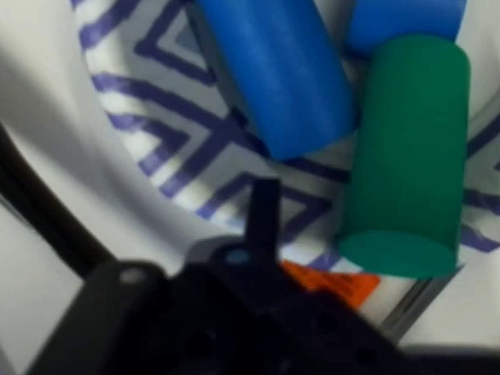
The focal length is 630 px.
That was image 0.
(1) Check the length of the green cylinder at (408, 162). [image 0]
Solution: It's about 6cm long.
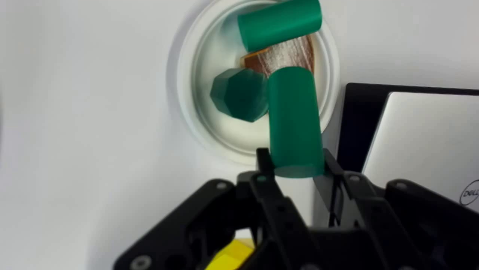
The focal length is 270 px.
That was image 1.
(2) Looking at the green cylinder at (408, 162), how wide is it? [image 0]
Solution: The green cylinder at (408, 162): about 3cm.
